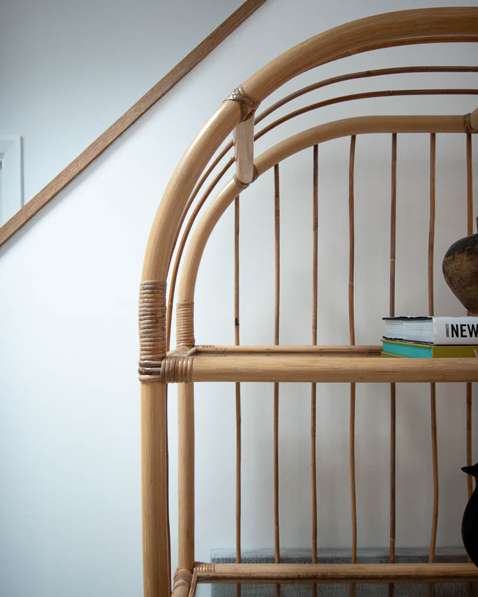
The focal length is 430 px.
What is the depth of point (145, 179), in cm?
83.0
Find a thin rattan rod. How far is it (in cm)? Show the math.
Position in the image: (470, 387)
Edges: (470, 136), (470, 594)
Span in pixels = 594 − 136 = 458 px
Real span ≈ 76.0 cm
Depth = focal length × real span / span in pixels = 430 × 76.0 / 458 = 71.4 cm
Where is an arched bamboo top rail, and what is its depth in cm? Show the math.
Position in the image: (290, 150)
Edges: (184, 255), (476, 112)
Span in pixels = √((476 − 184)² + (255 − 112)²) = 325 px
Real span ≈ 53.6 cm
Depth = focal length × real span / span in pixels = 430 × 53.6 / 325 = 70.9 cm
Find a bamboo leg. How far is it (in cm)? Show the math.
Position in the image: (186, 476)
Edges: (186, 383), (188, 569)
Span in pixels = √((188 − 186)² + (569 − 383)²) = 186 px
Real span ≈ 28.7 cm
Depth = focal length × real span / span in pixels = 430 × 28.7 / 186 = 66.3 cm
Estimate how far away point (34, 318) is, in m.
0.828
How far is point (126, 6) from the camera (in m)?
0.935
